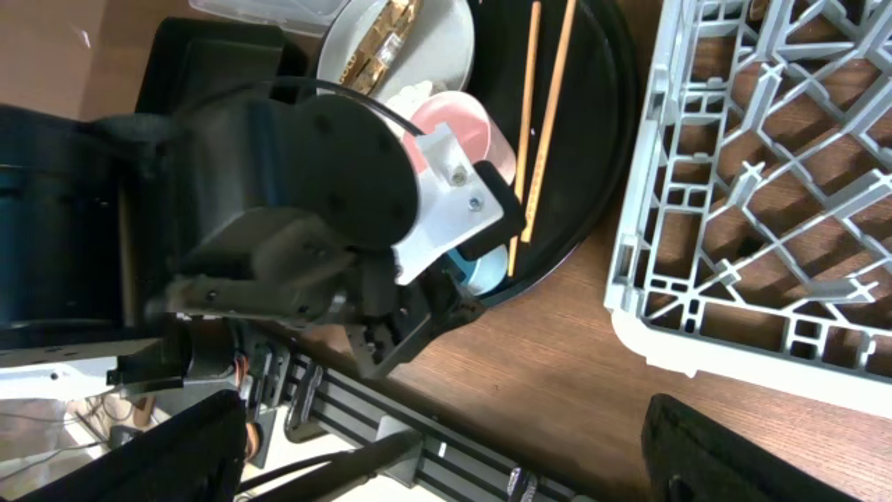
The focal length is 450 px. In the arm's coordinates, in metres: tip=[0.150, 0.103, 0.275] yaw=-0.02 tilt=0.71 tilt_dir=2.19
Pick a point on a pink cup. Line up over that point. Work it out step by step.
Pink cup: at (463, 123)
Spot straight below the gripper: (614, 336)
Gap right in the image ≈ -0.093 m
Gap up in the image ≈ 0.160 m
Image right, in the arm's axes = (cos(yaw), sin(yaw)) = (cos(-0.02), sin(-0.02)) = (1.000, -0.020)
Image up, in the arm's axes = (-sin(yaw), cos(yaw)) = (0.020, 1.000)
Move = gap right × image right + gap up × image up = -0.093 × (1.000, -0.020) + 0.160 × (0.020, 1.000) = (-0.090, 0.162) m
Goal = tip + move = (0.150, 0.103) + (-0.090, 0.162) = (0.060, 0.265) m
Length of the move = √((-0.090)² + 0.162²) = 0.185 m
Lined up already (within 0.02 m)? 0.185 ≥ 0.02, so no
